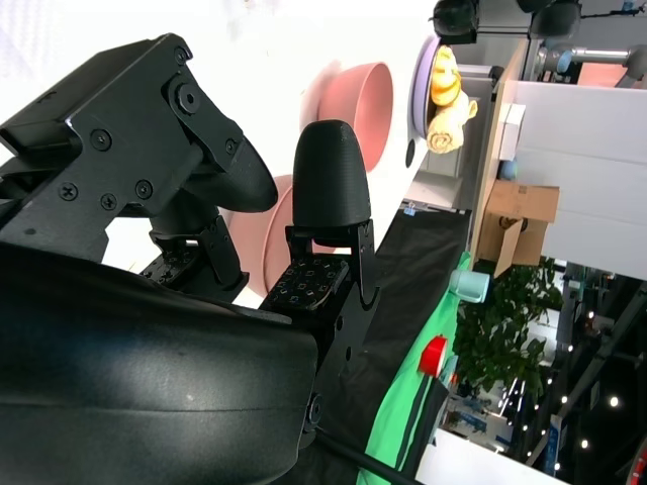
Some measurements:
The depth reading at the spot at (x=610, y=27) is 2.27m.
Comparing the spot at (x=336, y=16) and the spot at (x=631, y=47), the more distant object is the spot at (x=631, y=47).
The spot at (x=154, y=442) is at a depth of 0.06m.
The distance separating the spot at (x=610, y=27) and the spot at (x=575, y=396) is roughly 4.27m.
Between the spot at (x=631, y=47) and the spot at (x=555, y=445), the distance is 4.85m.
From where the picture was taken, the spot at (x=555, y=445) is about 4.89m away.
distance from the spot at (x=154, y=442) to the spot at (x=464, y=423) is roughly 5.26m
